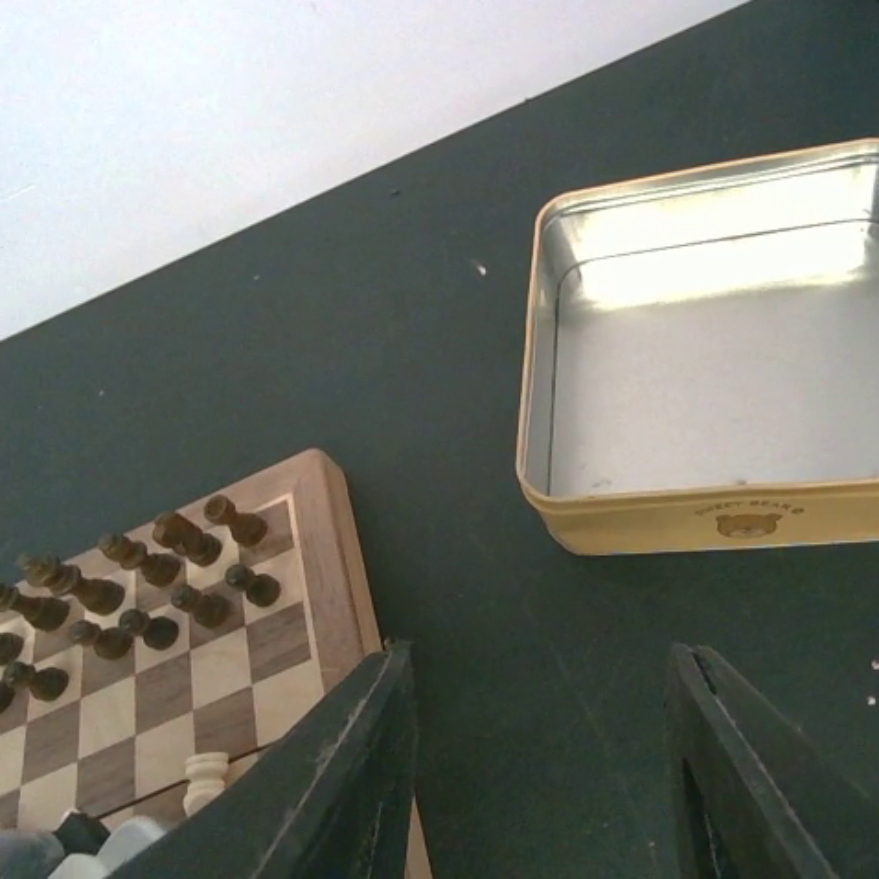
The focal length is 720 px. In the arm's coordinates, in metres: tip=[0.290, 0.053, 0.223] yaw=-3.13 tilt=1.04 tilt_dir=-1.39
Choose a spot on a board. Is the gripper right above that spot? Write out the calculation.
Board: pixel (103, 751)
Going straight down, the gripper lands at: (685, 819)
Offset right in the image ≈ -0.258 m
Offset up in the image ≈ 0.027 m
Image right, in the arm's axes = (cos(yaw), sin(yaw)) = (cos(-3.13), sin(-3.13)) = (-1.000, -0.012)
Image up, in the arm's axes = (-sin(yaw), cos(yaw)) = (0.012, -1.000)
Move = offset right × image right + offset up × image up = -0.258 × (-1.000, -0.012) + 0.027 × (0.012, -1.000) = (0.258, -0.024) m
New position = tip + move = (0.290, 0.053) + (0.258, -0.024) = (0.548, 0.029) m
Length of the move = √(0.258² + (-0.024)²) = 0.259 m
Lined up (within 0.02 m)? 0.259 ≥ 0.02, so no
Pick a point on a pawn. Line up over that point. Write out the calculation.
Pawn: pixel (160, 631)
Going straight down, the gripper lands at: (685, 819)
Offset right in the image ≈ -0.235 m
Offset up in the image ≈ 0.079 m
Image right, in the arm's axes = (cos(yaw), sin(yaw)) = (cos(-3.13), sin(-3.13)) = (-1.000, -0.012)
Image up, in the arm's axes = (-sin(yaw), cos(yaw)) = (0.012, -1.000)
Move = offset right × image right + offset up × image up = -0.235 × (-1.000, -0.012) + 0.079 × (0.012, -1.000) = (0.236, -0.076) m
New position = tip + move = (0.290, 0.053) + (0.236, -0.076) = (0.526, -0.023) m
Length of the move = √(0.236² + (-0.076)²) = 0.248 m
Lined up before moving (within 0.02 m)? 0.248 ≥ 0.02, so no
